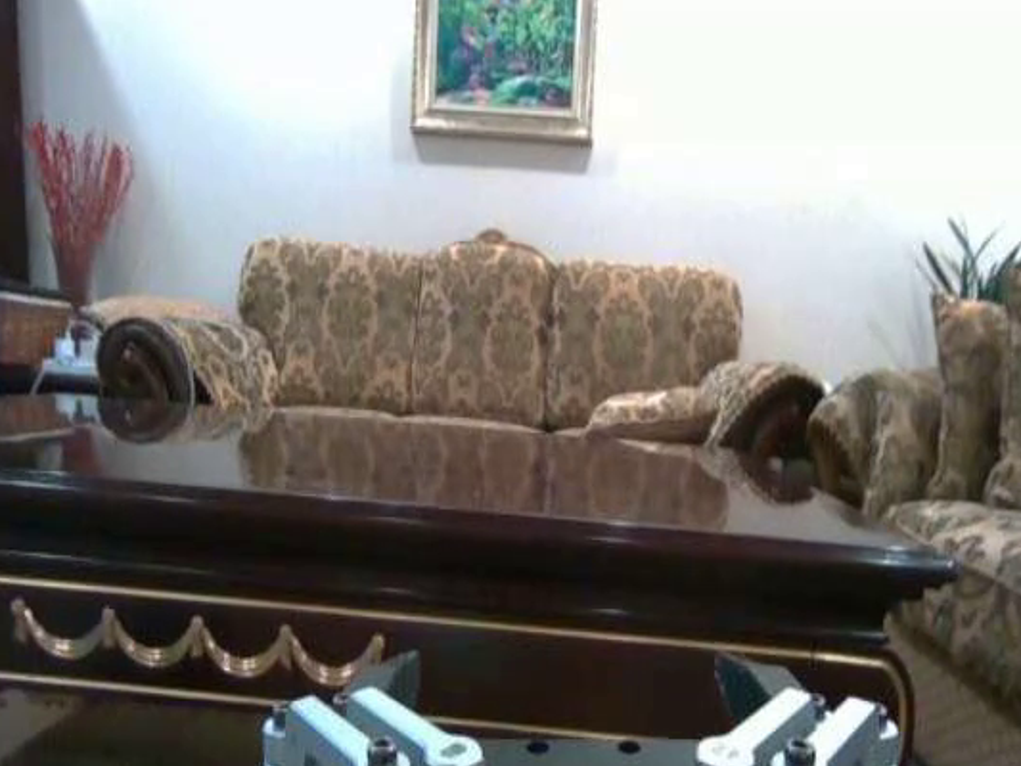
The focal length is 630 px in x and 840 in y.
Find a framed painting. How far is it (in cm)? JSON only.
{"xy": [504, 62], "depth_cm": 267.6}
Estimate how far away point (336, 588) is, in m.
0.75
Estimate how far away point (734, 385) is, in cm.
192.2
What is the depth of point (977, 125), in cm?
261.8
